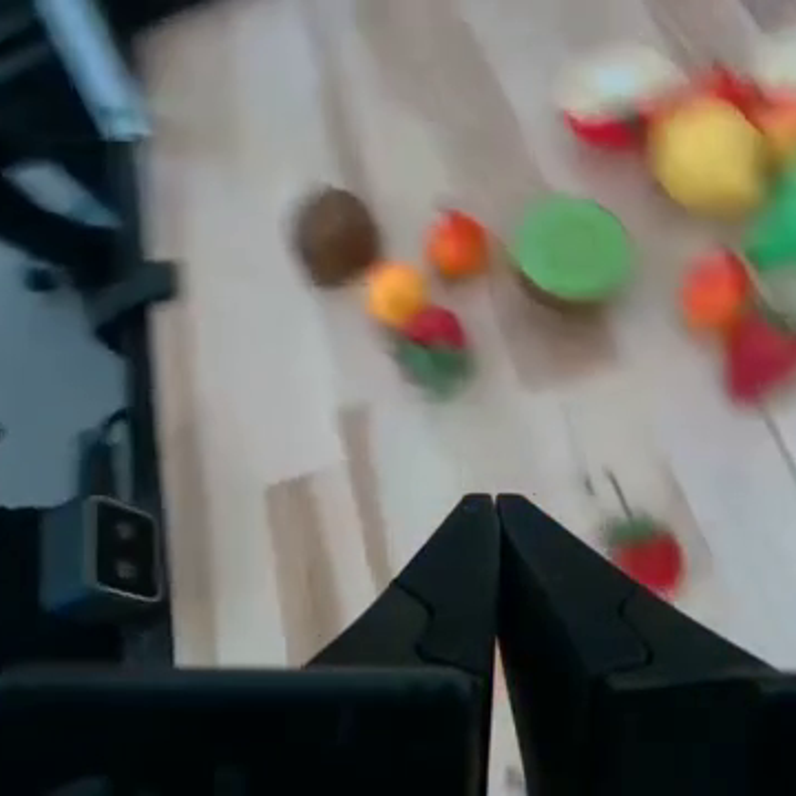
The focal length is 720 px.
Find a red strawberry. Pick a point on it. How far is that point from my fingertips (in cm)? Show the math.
Where the fingertips would meet: at (497, 521), depth ≈ 10.9 cm
Red strawberry: at (768, 343), depth ≈ 27.0 cm
Ahead = object depth - fingertip depth = 27.0 - 10.9 = 16.1 cm
Right of the fingertips ≈ 11.8 cm
Down from the fingertips ≈ -4.0 cm
Straight-line distance = √(ahead² + right² + down²) = √(16.1² + 11.8² + (-4.0)²) = 20.4 cm
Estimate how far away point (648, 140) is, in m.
0.345
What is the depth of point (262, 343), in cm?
38.0
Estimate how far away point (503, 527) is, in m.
0.090
